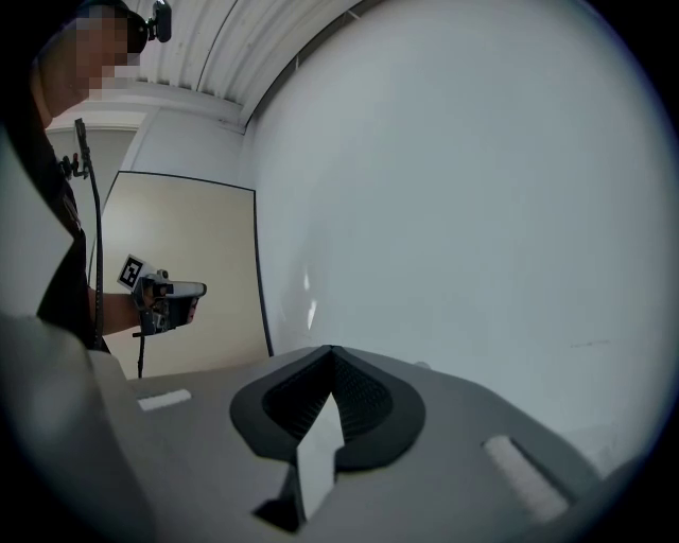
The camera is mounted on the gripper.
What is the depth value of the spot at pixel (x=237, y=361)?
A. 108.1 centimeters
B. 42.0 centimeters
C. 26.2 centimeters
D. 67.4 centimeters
D. 67.4 centimeters

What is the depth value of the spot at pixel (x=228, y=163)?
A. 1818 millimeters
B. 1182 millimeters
B. 1182 millimeters

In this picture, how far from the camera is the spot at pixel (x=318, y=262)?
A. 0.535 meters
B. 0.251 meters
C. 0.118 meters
A. 0.535 meters

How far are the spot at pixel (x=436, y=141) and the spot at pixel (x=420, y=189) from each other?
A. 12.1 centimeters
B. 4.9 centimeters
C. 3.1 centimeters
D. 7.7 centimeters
A. 12.1 centimeters

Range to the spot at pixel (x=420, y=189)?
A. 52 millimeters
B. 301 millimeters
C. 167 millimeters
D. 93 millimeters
B. 301 millimeters

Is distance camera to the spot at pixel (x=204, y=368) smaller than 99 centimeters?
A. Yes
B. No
A. Yes

